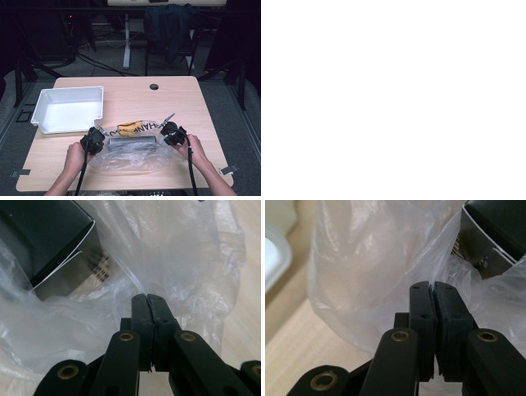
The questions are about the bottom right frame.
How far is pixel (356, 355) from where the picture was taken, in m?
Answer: Looks like 0.137 meters.
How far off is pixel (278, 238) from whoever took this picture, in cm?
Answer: Looks like 12.4 centimeters.
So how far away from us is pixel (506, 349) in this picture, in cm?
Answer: Around 6.5 centimeters.
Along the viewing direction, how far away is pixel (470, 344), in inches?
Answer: About 2.7 inches.
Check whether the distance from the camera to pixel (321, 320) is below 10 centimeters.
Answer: no
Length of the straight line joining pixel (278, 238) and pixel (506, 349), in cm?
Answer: Roughly 11.9 centimeters.
